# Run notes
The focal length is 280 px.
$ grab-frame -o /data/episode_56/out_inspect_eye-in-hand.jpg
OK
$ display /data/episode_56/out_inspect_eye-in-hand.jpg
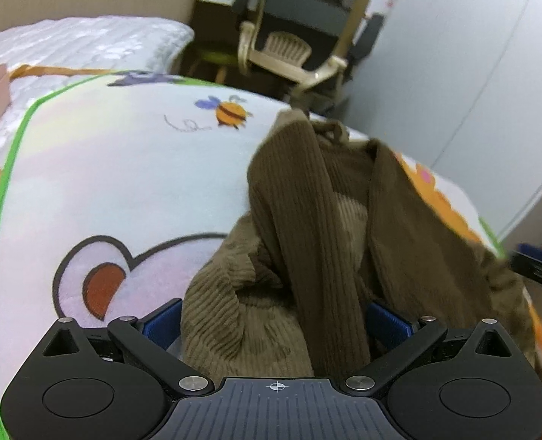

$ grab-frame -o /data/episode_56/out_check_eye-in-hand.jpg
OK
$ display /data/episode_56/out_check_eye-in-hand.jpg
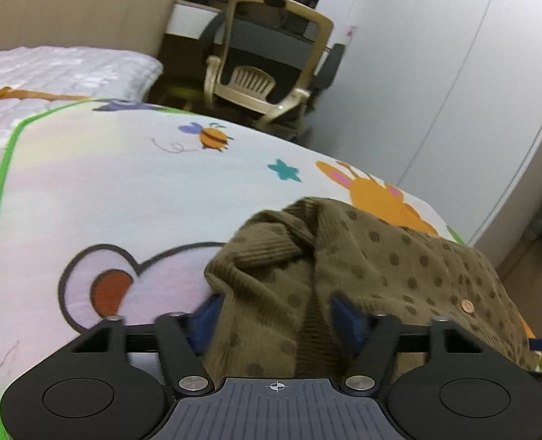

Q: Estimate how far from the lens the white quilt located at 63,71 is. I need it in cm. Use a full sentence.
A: The white quilt located at 63,71 is at a depth of 50.7cm.
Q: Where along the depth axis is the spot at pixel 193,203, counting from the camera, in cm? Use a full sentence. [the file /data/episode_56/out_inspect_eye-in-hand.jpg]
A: The spot at pixel 193,203 appears at a camera distance of 22.0cm.
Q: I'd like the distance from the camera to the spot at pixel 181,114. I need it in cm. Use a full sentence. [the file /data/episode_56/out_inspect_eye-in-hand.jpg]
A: The spot at pixel 181,114 is at a depth of 29.8cm.
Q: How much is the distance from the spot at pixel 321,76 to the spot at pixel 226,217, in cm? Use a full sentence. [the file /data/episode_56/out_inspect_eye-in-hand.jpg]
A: Between the spot at pixel 321,76 and the spot at pixel 226,217, the distance is 100.3cm.
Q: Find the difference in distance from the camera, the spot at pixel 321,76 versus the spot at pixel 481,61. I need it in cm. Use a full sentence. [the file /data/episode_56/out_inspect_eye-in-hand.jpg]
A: From the viewpoint, the spot at pixel 321,76 is farther than the spot at pixel 481,61 by approximately 33.9cm.
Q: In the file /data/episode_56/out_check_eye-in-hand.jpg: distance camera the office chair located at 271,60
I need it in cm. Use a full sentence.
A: The camera is separated from the office chair located at 271,60 by 116.5cm.
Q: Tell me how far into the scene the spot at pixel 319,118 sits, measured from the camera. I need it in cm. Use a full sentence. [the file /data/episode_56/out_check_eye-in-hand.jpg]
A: Along the camera's viewing axis, the spot at pixel 319,118 is 156.9cm out.
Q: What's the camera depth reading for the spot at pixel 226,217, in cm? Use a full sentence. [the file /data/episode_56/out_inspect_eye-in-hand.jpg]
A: The spot at pixel 226,217 has a depth from the camera of 22.1cm.
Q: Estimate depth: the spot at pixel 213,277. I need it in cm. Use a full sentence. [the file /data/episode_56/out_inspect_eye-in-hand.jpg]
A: The estimated depth of the spot at pixel 213,277 from the camera is 14.7cm.
